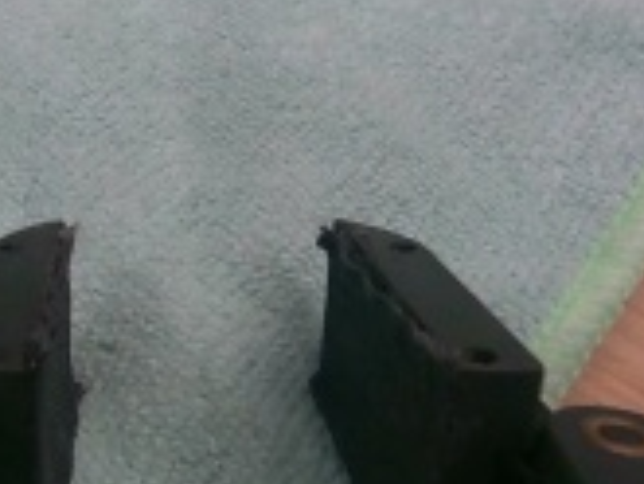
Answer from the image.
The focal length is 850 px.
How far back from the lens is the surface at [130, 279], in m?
Roughly 0.100 metres
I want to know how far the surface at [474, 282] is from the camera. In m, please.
Roughly 0.108 metres
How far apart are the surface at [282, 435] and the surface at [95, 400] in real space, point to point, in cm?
Roughly 2.1 centimetres
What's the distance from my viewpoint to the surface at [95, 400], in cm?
Roughly 9.1 centimetres
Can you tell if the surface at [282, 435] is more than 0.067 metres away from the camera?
Yes
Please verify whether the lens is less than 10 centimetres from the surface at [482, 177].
No
